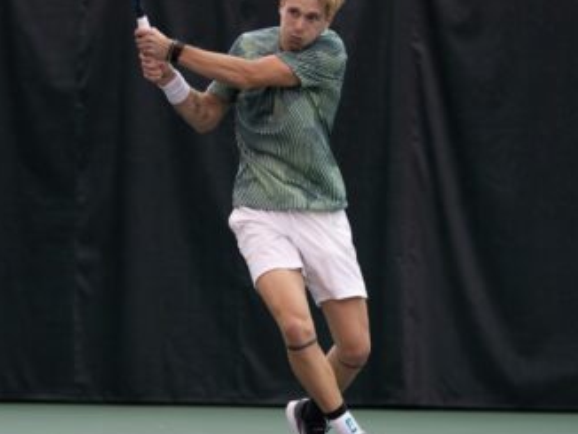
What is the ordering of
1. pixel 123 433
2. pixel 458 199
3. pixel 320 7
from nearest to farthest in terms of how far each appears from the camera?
pixel 320 7
pixel 123 433
pixel 458 199

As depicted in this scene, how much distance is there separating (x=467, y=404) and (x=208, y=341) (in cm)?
158

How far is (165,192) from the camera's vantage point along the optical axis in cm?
1197

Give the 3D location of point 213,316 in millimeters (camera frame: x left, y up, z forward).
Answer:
(432, -570, 11834)

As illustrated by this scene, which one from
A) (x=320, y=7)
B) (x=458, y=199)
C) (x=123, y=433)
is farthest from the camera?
(x=458, y=199)

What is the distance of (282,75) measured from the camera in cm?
639

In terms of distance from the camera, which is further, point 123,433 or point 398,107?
point 398,107

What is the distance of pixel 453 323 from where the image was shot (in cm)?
1128

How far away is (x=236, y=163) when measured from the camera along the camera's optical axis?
11793mm

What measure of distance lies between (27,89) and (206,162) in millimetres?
1329

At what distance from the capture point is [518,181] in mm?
11155

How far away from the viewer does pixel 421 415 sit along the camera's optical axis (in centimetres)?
1094

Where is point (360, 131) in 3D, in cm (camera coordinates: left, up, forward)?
(-40, 47, 1149)

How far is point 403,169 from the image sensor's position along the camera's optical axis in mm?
11370

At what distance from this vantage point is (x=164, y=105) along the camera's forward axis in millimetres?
12006

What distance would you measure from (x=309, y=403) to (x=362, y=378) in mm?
5059

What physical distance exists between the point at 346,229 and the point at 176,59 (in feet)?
2.69

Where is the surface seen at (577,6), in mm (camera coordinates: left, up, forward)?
(-1542, 1129, 11085)

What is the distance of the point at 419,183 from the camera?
11.4 metres

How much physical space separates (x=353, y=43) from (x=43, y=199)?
7.15ft

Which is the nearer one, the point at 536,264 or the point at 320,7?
the point at 320,7

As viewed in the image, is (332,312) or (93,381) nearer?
(332,312)

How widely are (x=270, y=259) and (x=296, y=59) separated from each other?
24.9 inches
